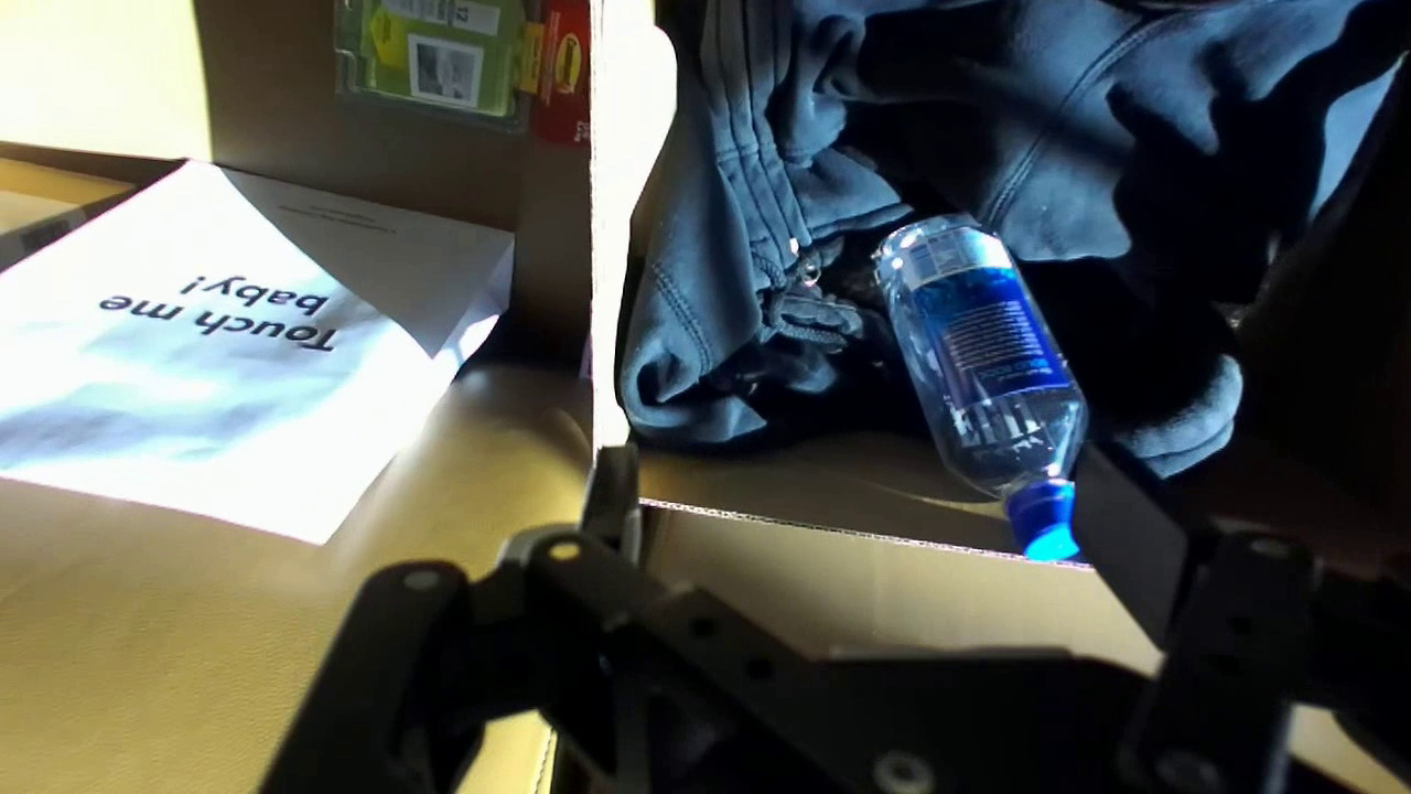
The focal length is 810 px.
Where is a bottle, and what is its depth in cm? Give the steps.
Position in the image: (982, 341)
Endpoints: (929, 219), (1065, 560)
Apparent span = sqrt((1065 - 929)^2 + (560 - 219)^2) = 367 px
Physical span ≈ 18.2 cm
Distance from the camera = focal length * physical span / apparent span = 810 * 18.2 / 367 = 40.2 cm
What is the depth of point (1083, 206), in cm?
37.7
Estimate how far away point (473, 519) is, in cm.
39.5
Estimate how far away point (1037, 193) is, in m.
0.376
